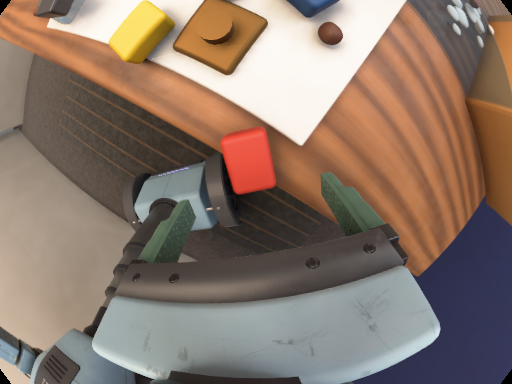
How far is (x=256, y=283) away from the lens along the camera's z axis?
54mm

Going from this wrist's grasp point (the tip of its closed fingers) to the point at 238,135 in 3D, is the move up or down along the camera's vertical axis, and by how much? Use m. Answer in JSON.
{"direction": "up", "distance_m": 0.067}

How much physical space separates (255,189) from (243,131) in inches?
2.81

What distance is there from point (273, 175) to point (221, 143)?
72 mm

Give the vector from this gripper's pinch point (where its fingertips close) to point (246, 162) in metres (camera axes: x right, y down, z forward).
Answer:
(-0.010, -0.038, 0.060)

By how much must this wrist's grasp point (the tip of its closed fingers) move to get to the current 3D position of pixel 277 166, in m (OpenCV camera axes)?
(0.031, -0.039, 0.104)

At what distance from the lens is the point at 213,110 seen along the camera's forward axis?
221mm

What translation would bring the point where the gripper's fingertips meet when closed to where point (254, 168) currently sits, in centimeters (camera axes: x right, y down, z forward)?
(0.0, -3.1, 6.3)

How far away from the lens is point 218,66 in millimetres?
180

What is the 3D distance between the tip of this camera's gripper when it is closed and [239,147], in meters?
0.076

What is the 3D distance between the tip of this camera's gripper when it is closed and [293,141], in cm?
11.9

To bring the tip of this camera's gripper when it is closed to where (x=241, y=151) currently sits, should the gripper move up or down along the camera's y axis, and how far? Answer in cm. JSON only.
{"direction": "up", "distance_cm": 4.9}

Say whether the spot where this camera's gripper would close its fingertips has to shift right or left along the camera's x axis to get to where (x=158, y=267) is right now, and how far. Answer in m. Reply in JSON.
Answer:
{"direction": "left", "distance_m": 0.040}

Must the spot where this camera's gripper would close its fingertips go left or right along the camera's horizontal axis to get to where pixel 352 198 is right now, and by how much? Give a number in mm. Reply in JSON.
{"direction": "right", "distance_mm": 59}

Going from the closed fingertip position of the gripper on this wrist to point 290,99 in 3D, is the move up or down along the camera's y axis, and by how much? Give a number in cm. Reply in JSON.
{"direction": "up", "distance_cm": 11.7}

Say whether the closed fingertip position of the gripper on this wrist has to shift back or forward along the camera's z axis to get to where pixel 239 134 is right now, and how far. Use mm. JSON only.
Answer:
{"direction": "forward", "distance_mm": 50}

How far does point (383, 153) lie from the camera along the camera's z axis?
0.799ft

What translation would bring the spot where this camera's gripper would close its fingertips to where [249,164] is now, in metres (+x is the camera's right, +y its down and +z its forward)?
(-0.006, -0.036, 0.061)

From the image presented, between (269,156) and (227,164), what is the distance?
5.0 cm

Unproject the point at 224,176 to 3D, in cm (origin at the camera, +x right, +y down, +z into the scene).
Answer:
(-13.0, -6.4, 76.7)
